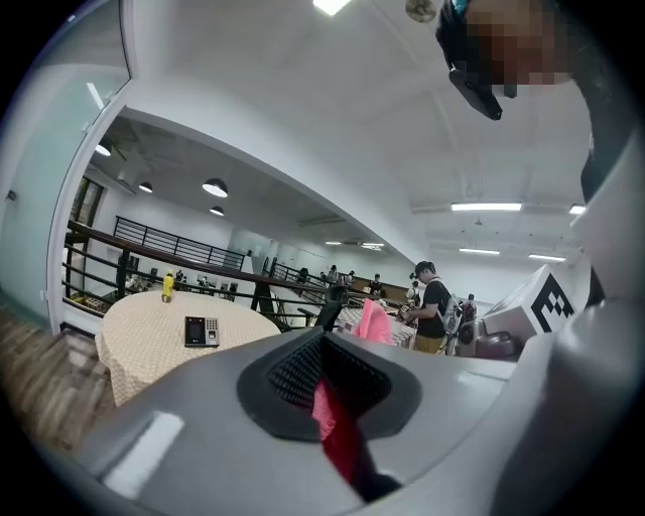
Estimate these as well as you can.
The spot at (378, 240) and the white ceiling at (333, 121): which of them is farther from the lens?
spot at (378, 240)
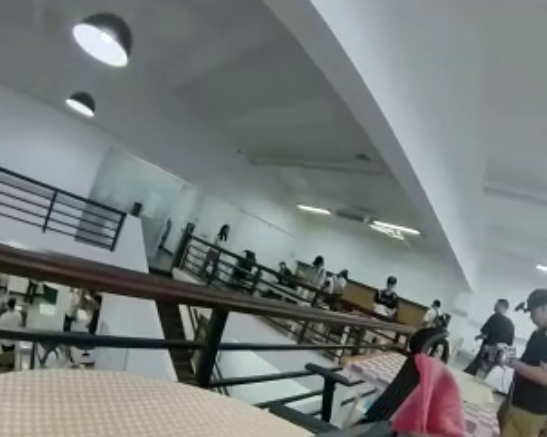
The spot at (375, 381) and the spot at (537, 135): which of them is farther from the lens?
spot at (537, 135)
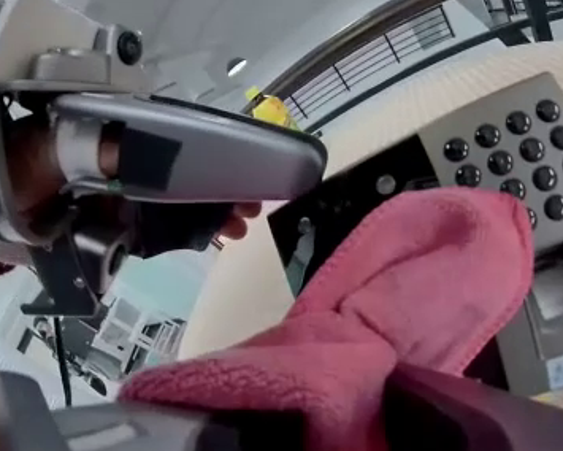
The spot at (390, 24) and the spot at (200, 51): which of them is farther from the lens?
spot at (200, 51)
